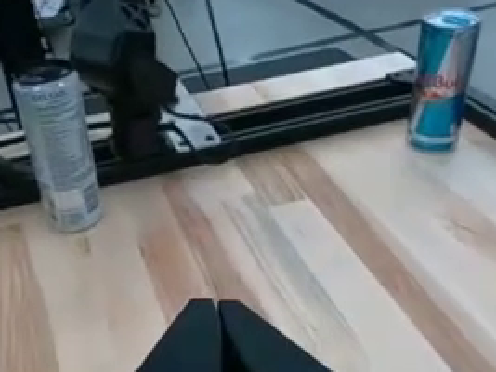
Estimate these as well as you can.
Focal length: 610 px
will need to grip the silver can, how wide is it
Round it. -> 0.06 m
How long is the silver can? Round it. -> 0.16 m
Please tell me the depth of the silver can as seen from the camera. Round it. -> 0.54 m
